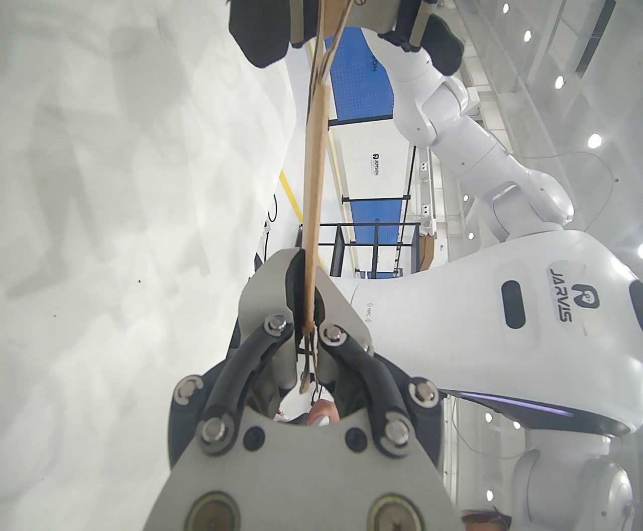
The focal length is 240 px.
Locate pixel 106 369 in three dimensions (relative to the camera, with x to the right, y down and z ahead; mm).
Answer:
(-165, 82, 188)

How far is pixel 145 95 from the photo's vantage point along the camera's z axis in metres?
0.207

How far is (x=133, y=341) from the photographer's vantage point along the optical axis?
21.3cm

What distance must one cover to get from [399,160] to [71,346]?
3791 millimetres

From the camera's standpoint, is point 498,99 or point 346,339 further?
point 498,99

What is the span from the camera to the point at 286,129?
548mm

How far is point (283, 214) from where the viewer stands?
203.5 cm

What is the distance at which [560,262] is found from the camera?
0.996 feet

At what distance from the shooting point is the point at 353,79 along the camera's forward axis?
2626 millimetres

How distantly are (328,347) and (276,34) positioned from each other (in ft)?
0.653

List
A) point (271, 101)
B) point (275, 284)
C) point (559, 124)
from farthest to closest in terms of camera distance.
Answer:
point (559, 124)
point (271, 101)
point (275, 284)

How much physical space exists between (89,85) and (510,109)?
616.5 centimetres

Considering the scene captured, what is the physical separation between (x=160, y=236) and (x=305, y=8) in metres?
0.221

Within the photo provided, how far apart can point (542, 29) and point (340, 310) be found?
19.902 feet

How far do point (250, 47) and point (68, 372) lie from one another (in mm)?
261

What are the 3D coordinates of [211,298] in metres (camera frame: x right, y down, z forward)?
(-0.129, 0.039, 0.322)

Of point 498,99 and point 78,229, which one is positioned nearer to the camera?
point 78,229

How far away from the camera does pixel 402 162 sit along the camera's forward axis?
129.78 inches

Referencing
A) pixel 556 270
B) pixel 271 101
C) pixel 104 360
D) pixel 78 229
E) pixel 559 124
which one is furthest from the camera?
pixel 559 124

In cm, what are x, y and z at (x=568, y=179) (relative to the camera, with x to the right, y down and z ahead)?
(378.8, -130.5, 318.5)

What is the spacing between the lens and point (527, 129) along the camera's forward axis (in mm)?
3823

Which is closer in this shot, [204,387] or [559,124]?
[204,387]

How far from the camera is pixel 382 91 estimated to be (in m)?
2.662
